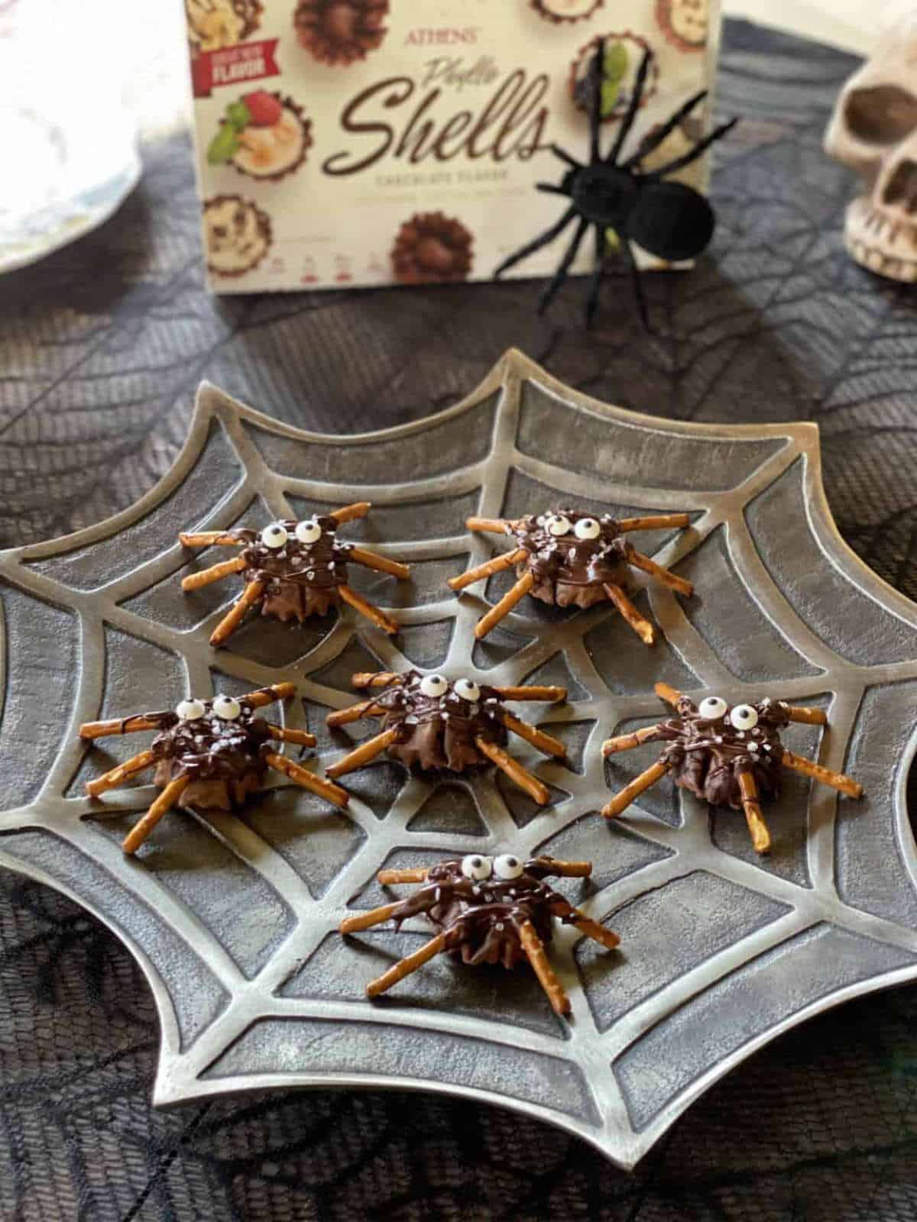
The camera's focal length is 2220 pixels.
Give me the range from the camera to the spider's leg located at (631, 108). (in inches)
The spider's leg located at (631, 108) sits about 36 in away.
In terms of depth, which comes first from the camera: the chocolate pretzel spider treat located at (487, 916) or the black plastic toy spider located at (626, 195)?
The chocolate pretzel spider treat, by the look of it.
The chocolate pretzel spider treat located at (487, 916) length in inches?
Roughly 3 in at its longest.
